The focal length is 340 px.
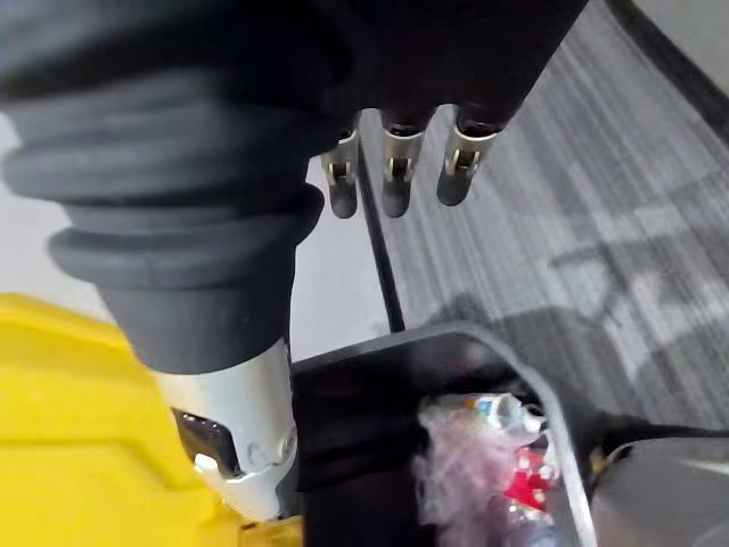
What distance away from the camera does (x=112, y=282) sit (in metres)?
0.049

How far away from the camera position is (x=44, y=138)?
0.041 metres

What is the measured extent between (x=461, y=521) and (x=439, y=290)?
1.270 ft

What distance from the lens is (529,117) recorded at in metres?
0.652

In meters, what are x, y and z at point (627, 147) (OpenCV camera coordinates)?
(0.426, -0.215, 0.535)

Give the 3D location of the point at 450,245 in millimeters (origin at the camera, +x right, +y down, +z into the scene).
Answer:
(195, -81, 699)

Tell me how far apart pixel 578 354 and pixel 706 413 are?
149 mm

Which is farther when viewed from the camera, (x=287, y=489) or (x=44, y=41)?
(x=287, y=489)

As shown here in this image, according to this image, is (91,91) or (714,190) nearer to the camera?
(91,91)

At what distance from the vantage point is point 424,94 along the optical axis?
0.214 ft

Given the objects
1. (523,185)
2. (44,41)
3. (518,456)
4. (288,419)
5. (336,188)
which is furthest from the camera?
(523,185)

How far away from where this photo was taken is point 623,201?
522 mm

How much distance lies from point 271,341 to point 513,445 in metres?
0.488

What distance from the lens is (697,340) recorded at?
429mm

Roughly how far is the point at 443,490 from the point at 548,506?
0.413 feet

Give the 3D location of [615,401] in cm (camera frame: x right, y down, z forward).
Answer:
(35.5, 15.8, 46.5)

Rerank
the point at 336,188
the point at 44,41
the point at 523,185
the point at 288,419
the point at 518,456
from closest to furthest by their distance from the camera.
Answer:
the point at 44,41 < the point at 288,419 < the point at 336,188 < the point at 518,456 < the point at 523,185

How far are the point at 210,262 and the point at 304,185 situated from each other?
0.022 metres

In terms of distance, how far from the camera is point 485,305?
62.0 cm

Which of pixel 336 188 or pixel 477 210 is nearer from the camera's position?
pixel 336 188

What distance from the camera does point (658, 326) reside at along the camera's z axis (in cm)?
45.8

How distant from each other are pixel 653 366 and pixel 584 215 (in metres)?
0.242

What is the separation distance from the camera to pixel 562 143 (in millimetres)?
602
